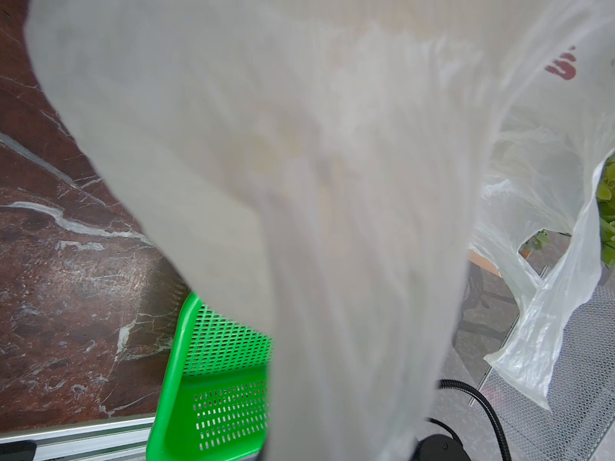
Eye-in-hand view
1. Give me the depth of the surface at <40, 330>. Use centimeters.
From where the picture was taken, the surface at <40, 330> is about 26.1cm away.
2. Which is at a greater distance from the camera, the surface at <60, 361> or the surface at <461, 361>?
As for the surface at <60, 361> and the surface at <461, 361>, the farther away is the surface at <461, 361>.
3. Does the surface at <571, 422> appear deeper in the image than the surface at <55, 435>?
Yep
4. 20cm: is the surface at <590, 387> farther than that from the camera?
Yep
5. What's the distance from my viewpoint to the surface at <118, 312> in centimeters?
Looking through the camera, the surface at <118, 312> is about 29.7cm away.
